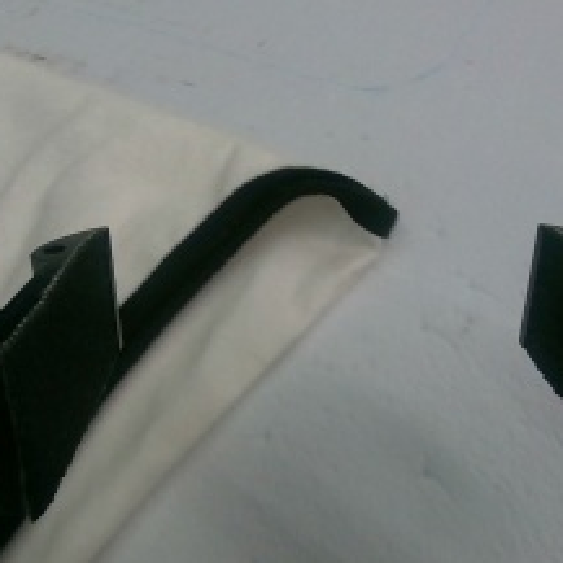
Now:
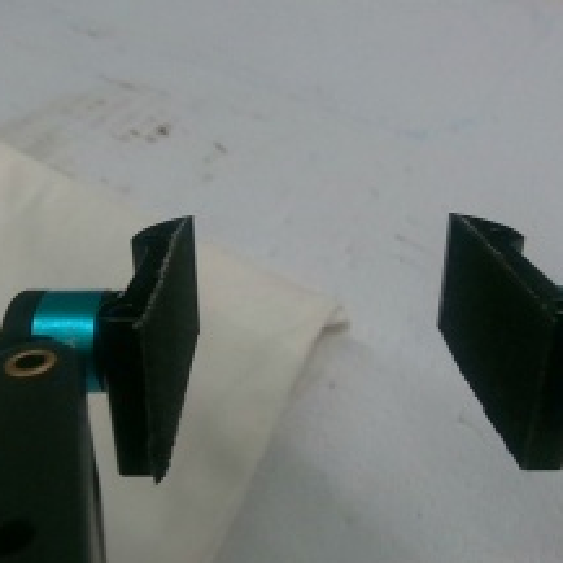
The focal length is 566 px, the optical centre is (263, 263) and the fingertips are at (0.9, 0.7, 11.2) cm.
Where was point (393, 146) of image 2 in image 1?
[348, 106]
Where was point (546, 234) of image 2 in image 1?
[534, 204]
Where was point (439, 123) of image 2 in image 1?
[405, 71]
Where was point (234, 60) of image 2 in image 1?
[162, 14]
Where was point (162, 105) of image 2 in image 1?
[76, 78]
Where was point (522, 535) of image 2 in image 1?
out of view
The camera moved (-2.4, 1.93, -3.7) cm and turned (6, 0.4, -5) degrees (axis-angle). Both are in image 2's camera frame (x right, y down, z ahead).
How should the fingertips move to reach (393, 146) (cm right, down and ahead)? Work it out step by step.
In image 1: (348, 106)
Lens distortion: small
With the camera's turn undone = (348, 106) rotated by (-6, -0.4, 5) degrees = (353, 176)
Parallax in x = 353 - 393 = -40 px
Pixels from centre = 353 - 263 = 90 px
Depth = (focal length · move right - pixels from centre · move ahead) / parallax = (566 · (-2.4) - 90 · (-3.7)) / (-40) = (-1358.4 - (-333)) / (-40) = -1025.4 / (-40) = 25.6 cm
Right of the camera = (x - centre x) · depth / focal length = (393 - 263) · 25.6 / 566 = 5.9 cm
Down from the camera = (y - centre y) · depth / focal length = (146 - 263) · 25.6 / 566 = -5.3 cm
Offset = (right, down, depth) - fingertips = (5.9, -5.3, 25.6) - (0.9, 0.7, 11.2) = (5.0, -6.0, 14.4) cm
Is that point where the fingertips would close? no
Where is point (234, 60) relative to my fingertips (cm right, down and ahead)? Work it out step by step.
In image 1: (162, 14)
Lens distortion: small
With the camera's turn undone = (162, 14) rotated by (-6, -0.4, 5) degrees = (181, 74)
Parallax in x = 181 - 234 = -53 px
Pixels from centre = 181 - 263 = -82 px
Depth = (focal length · move right - pixels from centre · move ahead) / parallax = (566 · (-2.4) - (-82) · (-3.7)) / (-53) = (-1358.4 - 303.4) / (-53) = -1661.8 / (-53) = 31.4 cm
Right of the camera = (x - centre x) · depth / focal length = (234 - 263) · 31.4 / 566 = -1.6 cm
Down from the camera = (y - centre y) · depth / focal length = (60 - 263) · 31.4 / 566 = -11.3 cm
Offset = (right, down, depth) - fingertips = (-1.6, -11.3, 31.4) - (0.9, 0.7, 11.2) = (-2.5, -12.0, 20.2) cm
Is that point where the fingertips would close? no
